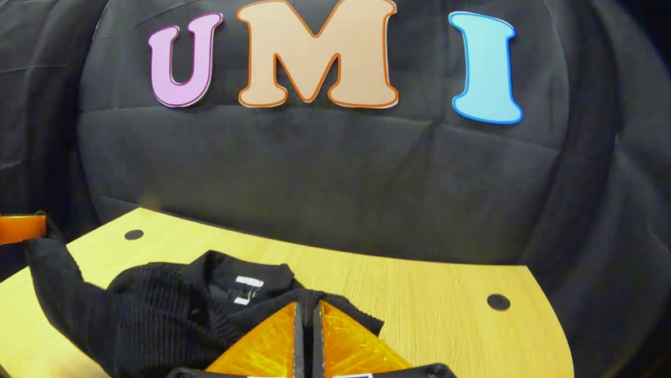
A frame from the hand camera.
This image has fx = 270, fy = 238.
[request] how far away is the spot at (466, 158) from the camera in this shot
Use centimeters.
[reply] 50.1cm
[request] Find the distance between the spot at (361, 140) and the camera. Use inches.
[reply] 20.9in
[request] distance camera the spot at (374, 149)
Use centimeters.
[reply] 53.3cm
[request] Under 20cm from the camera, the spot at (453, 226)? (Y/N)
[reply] N
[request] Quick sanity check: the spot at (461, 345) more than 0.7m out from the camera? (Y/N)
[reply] N
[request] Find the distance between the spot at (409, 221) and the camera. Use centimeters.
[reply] 55.8cm
